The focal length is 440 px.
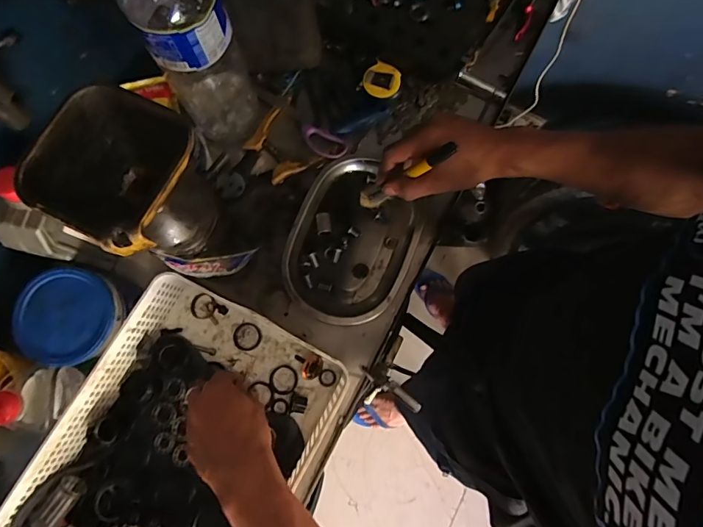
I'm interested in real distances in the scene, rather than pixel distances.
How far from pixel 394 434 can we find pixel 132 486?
90.6 cm

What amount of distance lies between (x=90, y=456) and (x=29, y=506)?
0.066 meters

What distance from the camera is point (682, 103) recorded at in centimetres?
89.9

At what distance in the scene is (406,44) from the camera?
583 millimetres

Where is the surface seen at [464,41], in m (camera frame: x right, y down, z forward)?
(0.151, -0.299, 0.576)

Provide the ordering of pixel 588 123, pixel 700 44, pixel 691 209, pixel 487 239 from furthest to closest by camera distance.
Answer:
pixel 487 239 > pixel 588 123 > pixel 700 44 > pixel 691 209

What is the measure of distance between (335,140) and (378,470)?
1077mm

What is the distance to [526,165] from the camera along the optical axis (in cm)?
44.4

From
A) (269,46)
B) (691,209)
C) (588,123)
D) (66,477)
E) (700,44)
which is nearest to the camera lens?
(691,209)

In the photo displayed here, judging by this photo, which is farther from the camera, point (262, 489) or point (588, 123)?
point (588, 123)

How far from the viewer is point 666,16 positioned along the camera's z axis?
2.496 feet

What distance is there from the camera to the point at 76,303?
46.9 centimetres

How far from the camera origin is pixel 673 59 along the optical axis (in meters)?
0.827

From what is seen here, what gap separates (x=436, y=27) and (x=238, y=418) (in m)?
0.540

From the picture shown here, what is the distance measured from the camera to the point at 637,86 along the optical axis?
929mm

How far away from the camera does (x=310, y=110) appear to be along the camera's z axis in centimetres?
61.7

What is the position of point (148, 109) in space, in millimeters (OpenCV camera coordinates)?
(-133, -101, 285)

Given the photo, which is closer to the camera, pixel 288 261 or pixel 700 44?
pixel 288 261

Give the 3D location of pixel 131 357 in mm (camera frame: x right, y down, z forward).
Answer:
(-258, 109, 529)

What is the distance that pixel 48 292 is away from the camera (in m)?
0.475

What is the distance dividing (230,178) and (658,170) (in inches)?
19.06

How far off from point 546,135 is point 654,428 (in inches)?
12.16

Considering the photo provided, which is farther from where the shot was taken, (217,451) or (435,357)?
(435,357)
